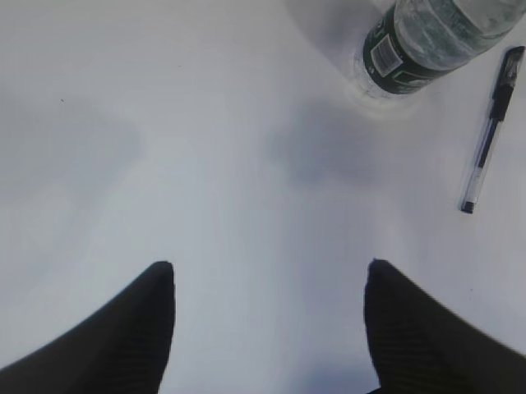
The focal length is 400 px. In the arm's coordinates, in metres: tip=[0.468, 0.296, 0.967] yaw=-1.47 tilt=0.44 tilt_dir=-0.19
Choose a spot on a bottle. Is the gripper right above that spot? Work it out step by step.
Bottle: at (424, 38)
Spot straight below the gripper: (233, 238)
Error right in the picture ≈ 0.101 m
Error up in the picture ≈ 0.121 m
Picture right, in the arm's axes = (cos(yaw), sin(yaw)) = (cos(-1.47), sin(-1.47)) = (0.101, -0.995)
Picture up, in the arm's axes = (-sin(yaw), cos(yaw)) = (0.995, 0.101)
Move = error right · picture right + error up · picture up = 0.101 · (0.101, -0.995) + 0.121 · (0.995, 0.101) = (0.131, -0.088) m
New position = tip + move = (0.468, 0.296) + (0.131, -0.088) = (0.599, 0.208) m
Length of the move = √(0.131² + (-0.088)²) = 0.158 m
Lined up (within 0.02 m)? 0.158 ≥ 0.02, so no
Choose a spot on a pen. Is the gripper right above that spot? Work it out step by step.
Pen: at (505, 86)
Spot straight below the gripper: (233, 238)
Error right in the picture ≈ 0.224 m
Error up in the picture ≈ 0.127 m
Picture right, in the arm's axes = (cos(yaw), sin(yaw)) = (cos(-1.47), sin(-1.47)) = (0.101, -0.995)
Picture up, in the arm's axes = (-sin(yaw), cos(yaw)) = (0.995, 0.101)
Move = error right · picture right + error up · picture up = 0.224 · (0.101, -0.995) + 0.127 · (0.995, 0.101) = (0.149, -0.210) m
New position = tip + move = (0.468, 0.296) + (0.149, -0.210) = (0.617, 0.086) m
Length of the move = √(0.149² + (-0.210)²) = 0.257 m
Lined up (within 0.02 m)? 0.257 ≥ 0.02, so no
